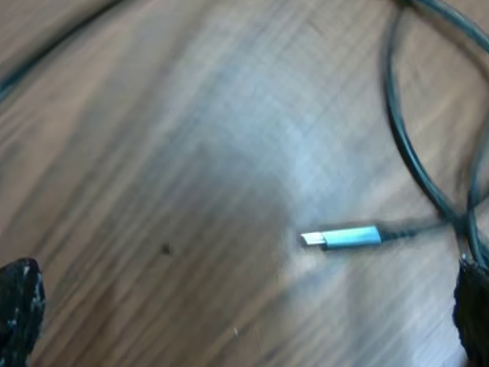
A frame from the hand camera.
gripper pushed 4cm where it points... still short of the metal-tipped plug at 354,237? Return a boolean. true
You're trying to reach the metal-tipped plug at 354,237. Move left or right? right
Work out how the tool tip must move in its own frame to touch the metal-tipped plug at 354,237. 4.2cm to the right, 4.5cm down, 7.0cm forward
